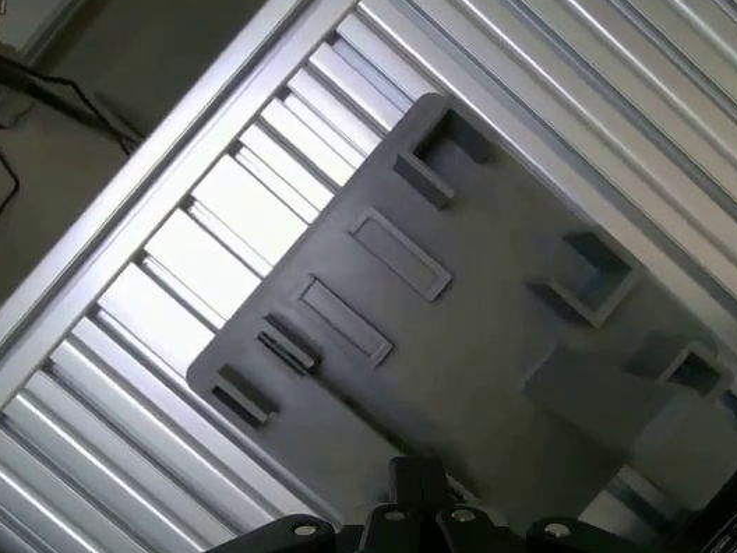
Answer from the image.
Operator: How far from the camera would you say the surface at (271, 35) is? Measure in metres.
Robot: Somewhere near 0.305 m.
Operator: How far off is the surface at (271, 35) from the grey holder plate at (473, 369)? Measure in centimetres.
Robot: The distance is about 21.2 cm.
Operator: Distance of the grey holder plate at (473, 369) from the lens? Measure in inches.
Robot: About 11.6 in from the camera.
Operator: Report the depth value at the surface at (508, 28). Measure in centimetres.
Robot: Somewhere near 30.8 cm.
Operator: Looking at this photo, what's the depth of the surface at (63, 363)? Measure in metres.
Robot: 0.303 m, roughly.
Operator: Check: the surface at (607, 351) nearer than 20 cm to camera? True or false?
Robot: false
